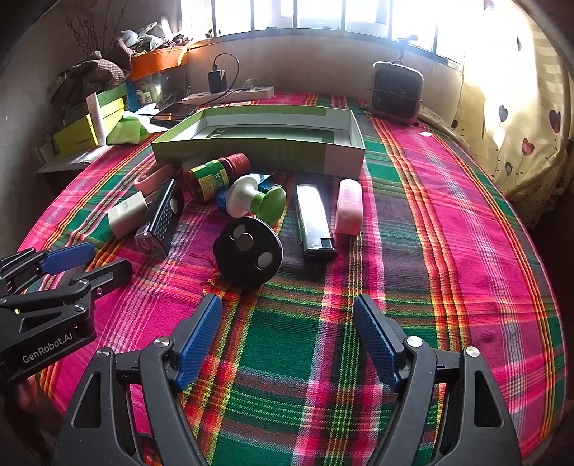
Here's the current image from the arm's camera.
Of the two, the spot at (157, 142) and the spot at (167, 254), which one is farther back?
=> The spot at (157, 142)
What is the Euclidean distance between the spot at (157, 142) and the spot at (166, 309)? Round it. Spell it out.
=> Twenty-one centimetres
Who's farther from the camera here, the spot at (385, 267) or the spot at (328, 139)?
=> The spot at (328, 139)
